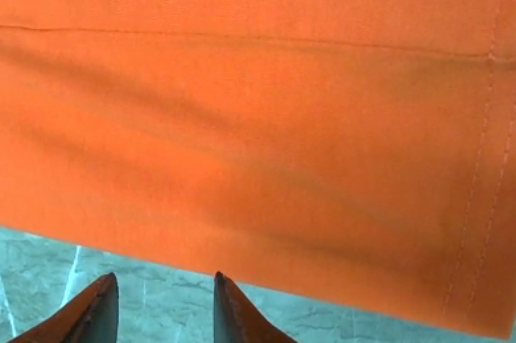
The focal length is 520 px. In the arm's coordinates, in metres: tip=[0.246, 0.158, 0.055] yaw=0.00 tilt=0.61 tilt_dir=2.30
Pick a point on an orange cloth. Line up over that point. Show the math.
Orange cloth: at (317, 104)
Where the gripper would land: (220, 229)
Gap right in the image ≈ 0.030 m
Gap up in the image ≈ 0.048 m
Image right, in the arm's axes = (cos(yaw), sin(yaw)) = (cos(0.00), sin(0.00)) = (1.000, 0.000)
Image up, in the arm's axes = (-sin(yaw), cos(yaw)) = (0.000, 1.000)
Move = gap right × image right + gap up × image up = 0.030 × (1.000, 0.000) + 0.048 × (0.000, 1.000) = (0.030, 0.048) m
Target = tip + move = (0.246, 0.158) + (0.030, 0.048) = (0.276, 0.206) m
Distance to move = √(0.030² + 0.048²) = 0.057 m
Lined up before moving (within 0.02 m)? 0.057 ≥ 0.02, so no
